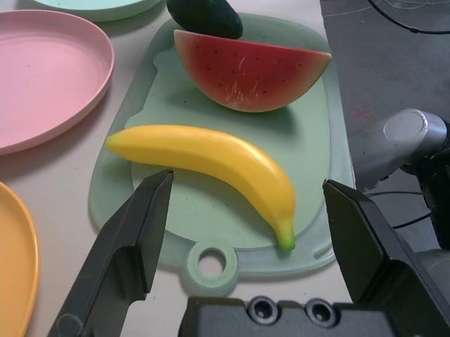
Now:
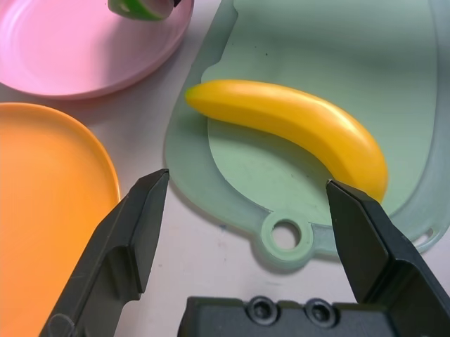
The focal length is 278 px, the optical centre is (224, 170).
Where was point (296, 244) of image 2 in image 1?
[222, 270]
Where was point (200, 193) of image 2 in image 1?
hidden
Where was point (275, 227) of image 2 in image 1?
[201, 257]
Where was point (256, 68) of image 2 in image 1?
[175, 114]
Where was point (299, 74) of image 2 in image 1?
[214, 117]
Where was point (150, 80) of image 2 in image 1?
[74, 131]
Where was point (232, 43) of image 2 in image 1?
[153, 95]
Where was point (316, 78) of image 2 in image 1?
[229, 120]
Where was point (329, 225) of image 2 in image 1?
[251, 247]
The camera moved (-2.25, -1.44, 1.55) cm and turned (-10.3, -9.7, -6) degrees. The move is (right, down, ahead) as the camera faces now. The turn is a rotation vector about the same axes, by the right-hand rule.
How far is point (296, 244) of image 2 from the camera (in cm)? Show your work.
Same point in image 1: (222, 270)
Lens distortion: small
With the camera's turn undone = (222, 270) rotated by (10.3, 9.7, 6) degrees = (261, 219)
Parallax in x = 261 - 296 = -35 px
Pixels from centre = 261 - 224 = 37 px
Depth = (focal length * move right - pixels from centre * move ahead) / parallax = (278 * (-2.25) - 37 * 1.55) / (-35) = (-625.5 - 57.35) / (-35) = -682.85 / (-35) = 19.5 cm
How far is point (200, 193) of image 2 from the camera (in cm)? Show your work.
Same point in image 1: hidden, so can't triangulate
Depth by eye ~ 21.4 cm
